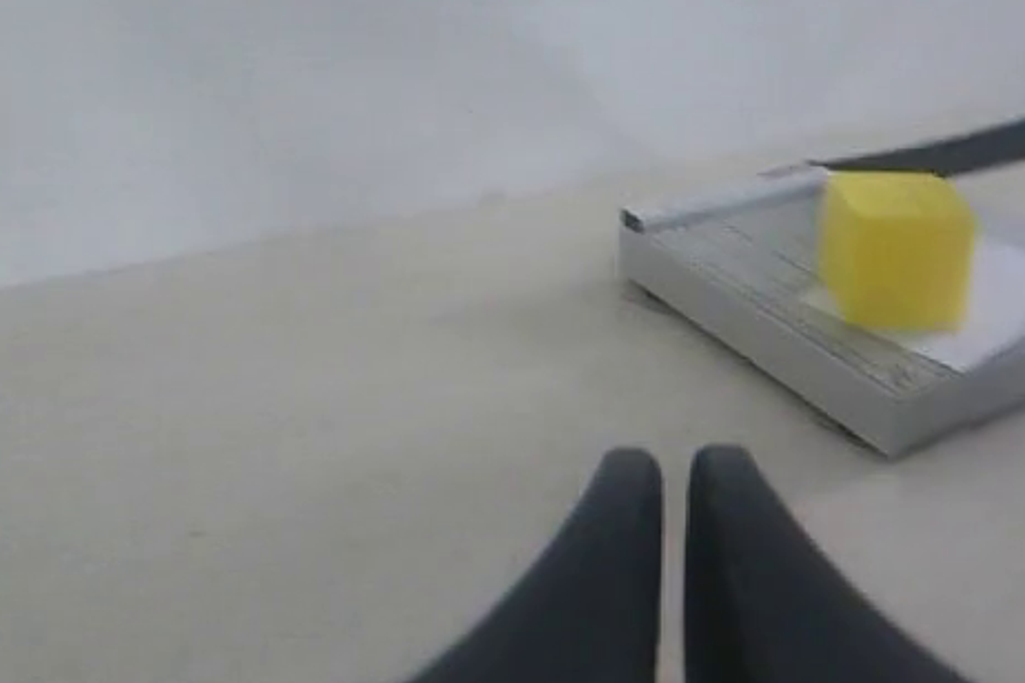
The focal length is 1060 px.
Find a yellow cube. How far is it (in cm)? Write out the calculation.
Pixel: (895, 231)
Edges: (898, 174), (898, 329)
Size in pixels = 329 - 174 = 155 px
Real size ~ 8.2 cm
Depth = focal length * real size / size in pixels = 1060 * 8.2 / 155 = 56.1 cm
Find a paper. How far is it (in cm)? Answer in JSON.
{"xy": [1019, 287], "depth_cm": 59.2}
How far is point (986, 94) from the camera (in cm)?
102.0
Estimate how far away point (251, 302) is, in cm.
60.1
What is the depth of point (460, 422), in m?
0.509
